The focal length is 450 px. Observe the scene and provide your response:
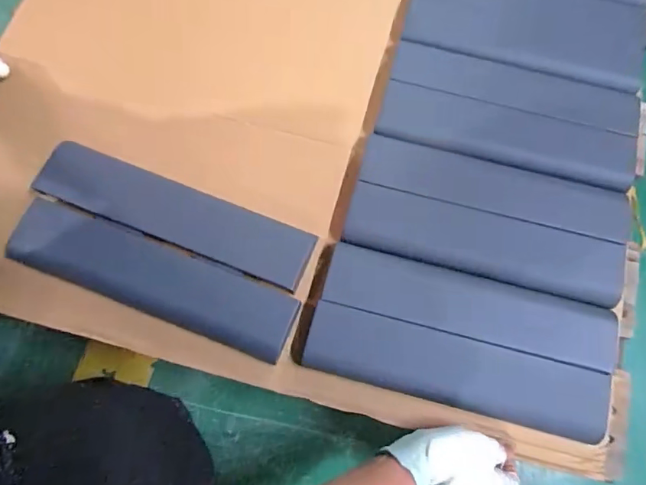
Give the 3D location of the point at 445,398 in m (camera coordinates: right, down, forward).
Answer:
(0.134, 0.170, 0.485)

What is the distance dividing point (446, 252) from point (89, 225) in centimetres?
41.2

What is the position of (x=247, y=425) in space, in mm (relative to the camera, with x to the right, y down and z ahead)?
(-97, 240, 601)

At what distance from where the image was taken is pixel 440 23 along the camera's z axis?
615 millimetres

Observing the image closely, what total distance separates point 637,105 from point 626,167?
0.103m

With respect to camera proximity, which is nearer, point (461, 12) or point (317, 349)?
point (317, 349)

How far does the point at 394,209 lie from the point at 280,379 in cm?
23.3

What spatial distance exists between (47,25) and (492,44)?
615 mm

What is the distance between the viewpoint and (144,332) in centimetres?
52.7

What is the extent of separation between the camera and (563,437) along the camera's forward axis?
475 millimetres

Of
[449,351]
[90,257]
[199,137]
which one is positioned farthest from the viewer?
[199,137]

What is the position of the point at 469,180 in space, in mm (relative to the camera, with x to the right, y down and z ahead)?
(179, -75, 540)

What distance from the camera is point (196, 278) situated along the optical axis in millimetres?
518

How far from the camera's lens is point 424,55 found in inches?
23.48

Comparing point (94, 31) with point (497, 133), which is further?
point (94, 31)

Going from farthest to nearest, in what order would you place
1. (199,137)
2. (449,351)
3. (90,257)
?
(199,137) > (90,257) > (449,351)

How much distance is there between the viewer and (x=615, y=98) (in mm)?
572

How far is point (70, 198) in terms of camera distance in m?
0.545

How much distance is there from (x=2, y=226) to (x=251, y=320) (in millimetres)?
323

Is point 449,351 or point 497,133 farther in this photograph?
point 497,133

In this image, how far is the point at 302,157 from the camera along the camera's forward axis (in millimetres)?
603

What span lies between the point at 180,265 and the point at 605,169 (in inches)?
20.65

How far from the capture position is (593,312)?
19.42 inches
